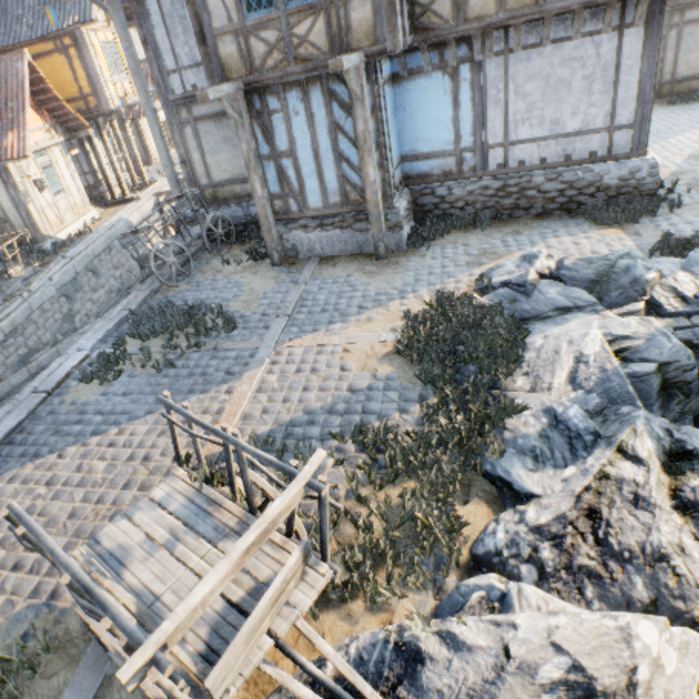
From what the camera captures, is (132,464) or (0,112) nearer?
(132,464)

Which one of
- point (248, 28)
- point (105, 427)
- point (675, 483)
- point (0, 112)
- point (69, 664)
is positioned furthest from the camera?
point (0, 112)

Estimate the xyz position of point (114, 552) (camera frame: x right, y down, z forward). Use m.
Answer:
(-2.13, 1.83, 4.28)

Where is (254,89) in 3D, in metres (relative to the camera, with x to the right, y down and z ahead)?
(-2.06, -5.54, 10.18)

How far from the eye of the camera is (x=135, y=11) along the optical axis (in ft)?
38.4

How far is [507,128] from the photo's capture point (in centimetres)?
1096

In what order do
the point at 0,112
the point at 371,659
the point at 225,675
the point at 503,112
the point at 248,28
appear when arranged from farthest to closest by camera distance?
1. the point at 0,112
2. the point at 503,112
3. the point at 248,28
4. the point at 371,659
5. the point at 225,675

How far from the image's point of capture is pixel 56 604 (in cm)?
493

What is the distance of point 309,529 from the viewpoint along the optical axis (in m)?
5.32

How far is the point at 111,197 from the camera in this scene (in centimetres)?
2209

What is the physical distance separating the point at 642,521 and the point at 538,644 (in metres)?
1.80

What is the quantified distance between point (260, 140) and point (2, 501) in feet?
28.1

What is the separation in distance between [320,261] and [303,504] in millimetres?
7208

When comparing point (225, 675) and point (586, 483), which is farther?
point (586, 483)

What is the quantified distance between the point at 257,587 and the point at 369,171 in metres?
8.35

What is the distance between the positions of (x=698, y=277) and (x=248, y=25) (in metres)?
9.01

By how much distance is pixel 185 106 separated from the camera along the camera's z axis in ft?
41.6

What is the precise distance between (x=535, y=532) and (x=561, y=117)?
9285 millimetres

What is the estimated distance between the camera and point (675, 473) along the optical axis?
5.14 m

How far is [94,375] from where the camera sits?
29.0 feet

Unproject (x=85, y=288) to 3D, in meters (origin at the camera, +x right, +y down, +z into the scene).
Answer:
(-9.13, -2.13, 16.01)

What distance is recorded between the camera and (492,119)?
10962mm

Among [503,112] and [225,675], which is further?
[503,112]
